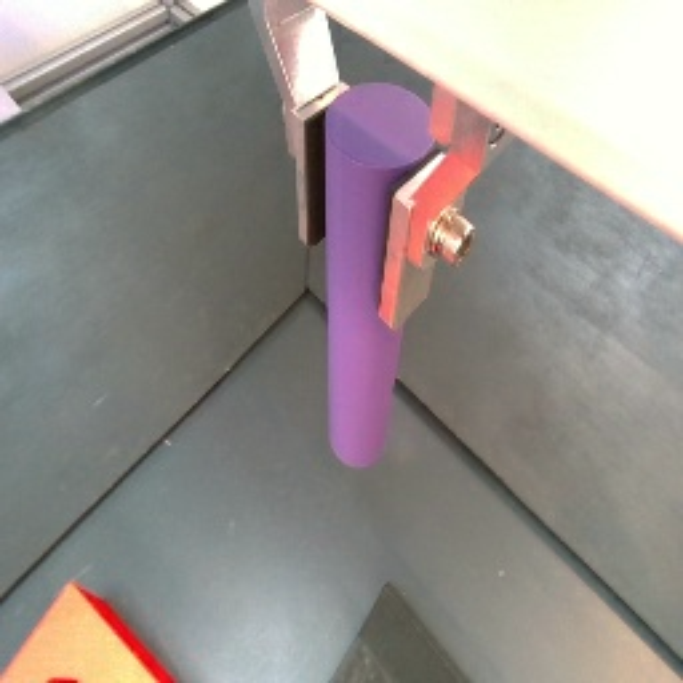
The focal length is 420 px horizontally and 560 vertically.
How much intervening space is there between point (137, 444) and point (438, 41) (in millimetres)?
355

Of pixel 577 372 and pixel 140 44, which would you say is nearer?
pixel 577 372

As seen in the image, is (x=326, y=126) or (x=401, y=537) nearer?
(x=326, y=126)

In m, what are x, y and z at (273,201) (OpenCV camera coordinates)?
(-0.059, -0.106, 0.412)

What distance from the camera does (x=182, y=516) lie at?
345 millimetres

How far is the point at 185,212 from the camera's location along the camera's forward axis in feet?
1.205

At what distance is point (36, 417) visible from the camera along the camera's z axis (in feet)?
1.038

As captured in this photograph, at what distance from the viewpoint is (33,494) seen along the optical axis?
31.8 cm

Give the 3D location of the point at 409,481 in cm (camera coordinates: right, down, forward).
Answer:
(6.6, 8.9, 36.0)

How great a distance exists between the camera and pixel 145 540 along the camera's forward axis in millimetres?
337

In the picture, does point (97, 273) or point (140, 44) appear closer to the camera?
point (97, 273)

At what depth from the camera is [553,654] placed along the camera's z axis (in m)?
0.302

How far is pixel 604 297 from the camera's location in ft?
1.009

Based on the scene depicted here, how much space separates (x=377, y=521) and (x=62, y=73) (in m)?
0.725

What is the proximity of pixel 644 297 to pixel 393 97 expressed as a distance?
25.2 cm

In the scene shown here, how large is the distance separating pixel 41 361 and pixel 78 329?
0.031 m

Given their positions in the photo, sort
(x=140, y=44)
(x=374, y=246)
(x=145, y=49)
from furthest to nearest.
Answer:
(x=140, y=44) > (x=145, y=49) > (x=374, y=246)

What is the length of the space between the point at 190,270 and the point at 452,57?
0.334 m

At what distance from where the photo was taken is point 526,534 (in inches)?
13.38

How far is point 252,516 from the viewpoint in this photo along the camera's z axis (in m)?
0.346

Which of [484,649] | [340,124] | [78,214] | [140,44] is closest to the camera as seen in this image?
[340,124]

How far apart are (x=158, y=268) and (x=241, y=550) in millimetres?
191

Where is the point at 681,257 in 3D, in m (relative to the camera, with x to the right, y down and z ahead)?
(0.238, -0.045, 0.282)
